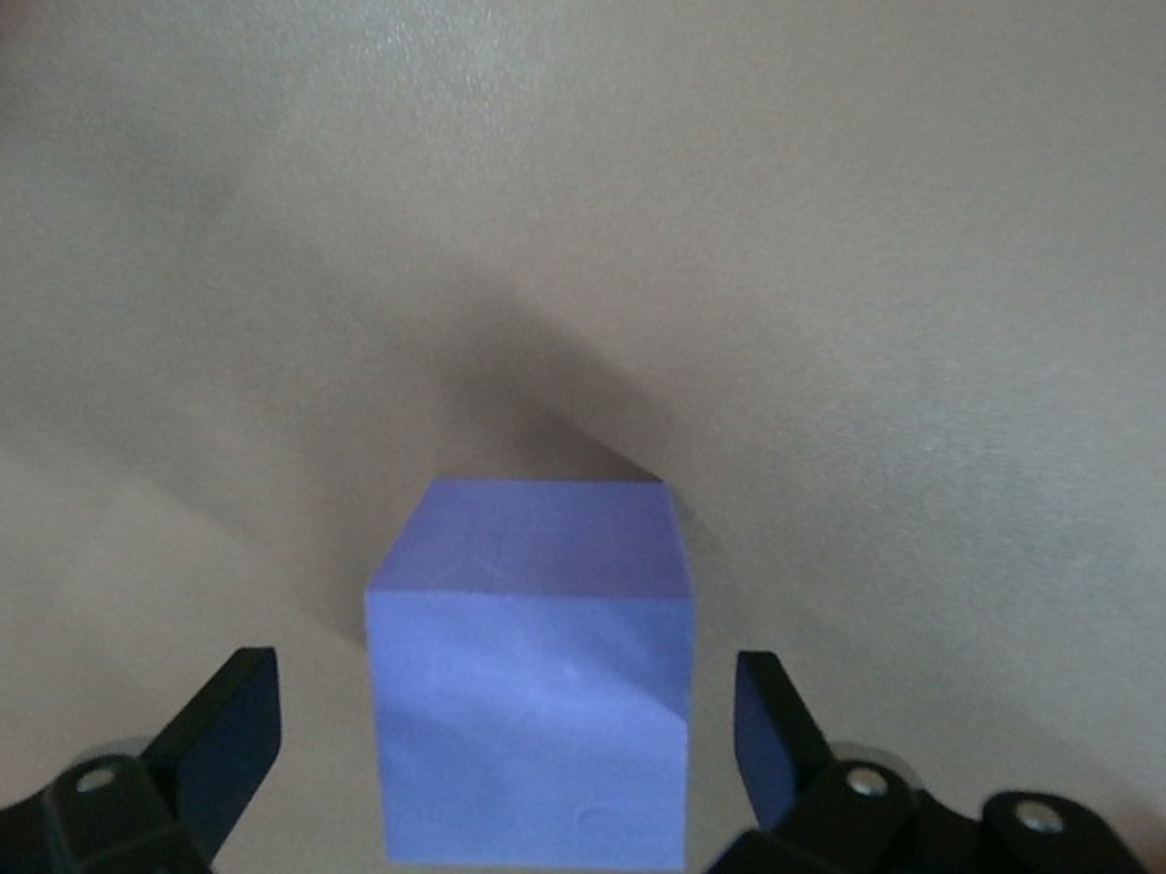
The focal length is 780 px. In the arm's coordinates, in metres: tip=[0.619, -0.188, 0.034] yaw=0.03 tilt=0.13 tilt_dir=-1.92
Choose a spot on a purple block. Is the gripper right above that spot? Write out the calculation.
Purple block: at (533, 622)
Where the gripper would land: (506, 695)
Error right in the picture ≈ 0.009 m
Error up in the picture ≈ 0.027 m
Picture right, in the arm's axes = (cos(yaw), sin(yaw)) = (cos(0.03), sin(0.03)) = (1.000, 0.030)
Picture up, in the arm's axes = (-sin(yaw), cos(yaw)) = (-0.030, 1.000)
Move = error right * picture right + error up * picture up = 0.009 * (1.000, 0.030) + 0.027 * (-0.030, 1.000) = (0.008, 0.027) m
Target = tip + move = (0.619, -0.188) + (0.008, 0.027) = (0.627, -0.161) m
Length of the move = sqrt(0.008^2 + 0.027^2) = 0.028 m
Lined up (within 0.02 m)? 0.028 >= 0.02, so no
